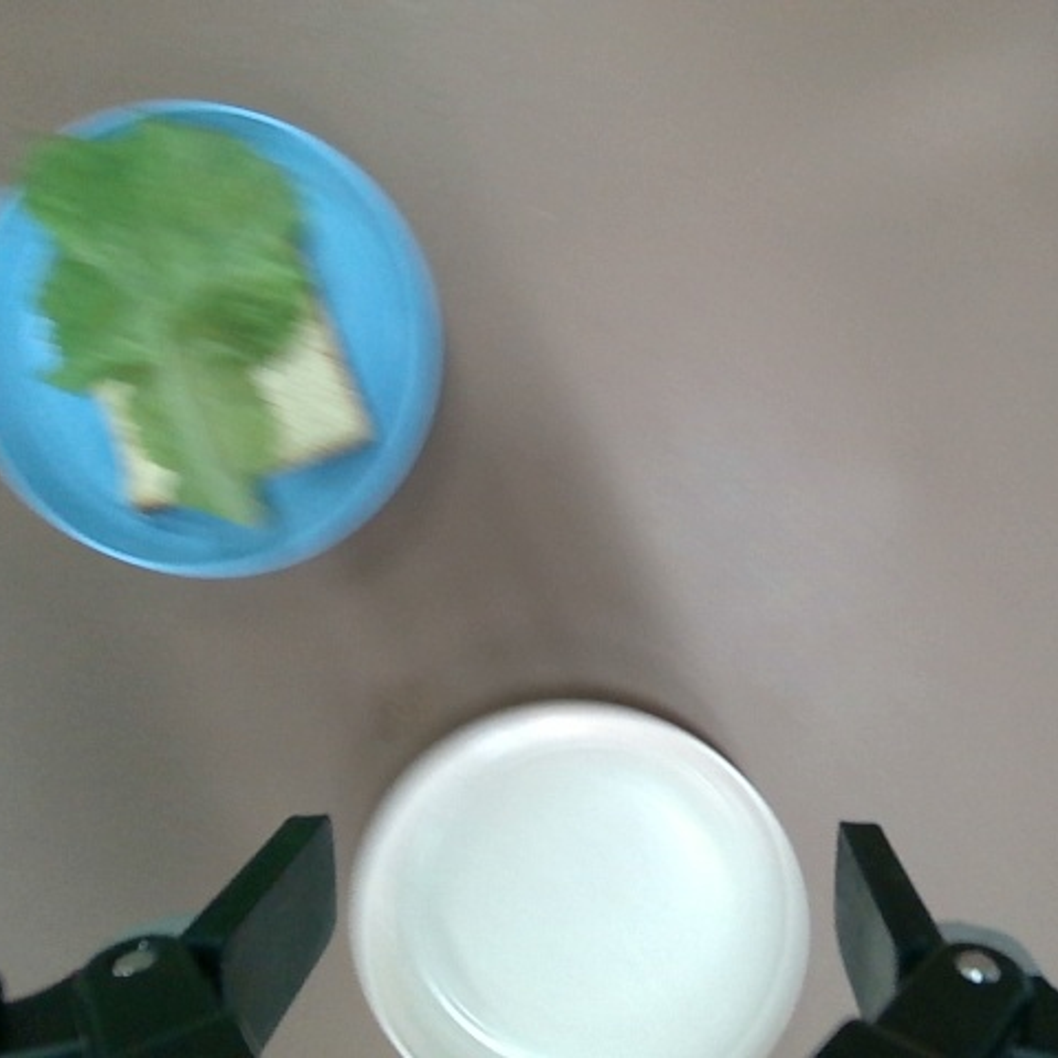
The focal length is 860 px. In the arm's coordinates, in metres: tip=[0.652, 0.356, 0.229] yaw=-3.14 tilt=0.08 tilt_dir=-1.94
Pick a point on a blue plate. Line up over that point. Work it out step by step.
Blue plate: pixel (42, 435)
Spot straight below the gripper: (605, 642)
Gap right in the image ~ -0.242 m
Gap up in the image ~ 0.097 m
Image right, in the arm's axes = (cos(yaw), sin(yaw)) = (cos(-3.14), sin(-3.14)) = (-1.000, -0.002)
Image up, in the arm's axes = (-sin(yaw), cos(yaw)) = (0.002, -1.000)
Move = gap right * image right + gap up * image up = -0.242 * (-1.000, -0.002) + 0.097 * (0.002, -1.000) = (0.242, -0.097) m
Goal = tip + move = (0.652, 0.356) + (0.242, -0.097) = (0.894, 0.259) m
Distance to move = sqrt(0.242**2 + (-0.097)**2) = 0.261 m
Lined up before moving (within 0.02 m)? 0.261 >= 0.02, so no
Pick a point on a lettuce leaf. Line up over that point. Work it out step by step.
Lettuce leaf: pixel (175, 287)
Spot straight below the gripper: (605, 642)
Gap right in the image ~ -0.174 m
Gap up in the image ~ 0.156 m
Image right, in the arm's axes = (cos(yaw), sin(yaw)) = (cos(-3.14), sin(-3.14)) = (-1.000, -0.002)
Image up, in the arm's axes = (-sin(yaw), cos(yaw)) = (0.002, -1.000)
Move = gap right * image right + gap up * image up = -0.174 * (-1.000, -0.002) + 0.156 * (0.002, -1.000) = (0.174, -0.156) m
Goal = tip + move = (0.652, 0.356) + (0.174, -0.156) = (0.826, 0.200) m
Distance to move = sqrt(0.174**2 + (-0.156)**2) = 0.234 m
Lined up before moving (within 0.02 m)? 0.234 >= 0.02, so no
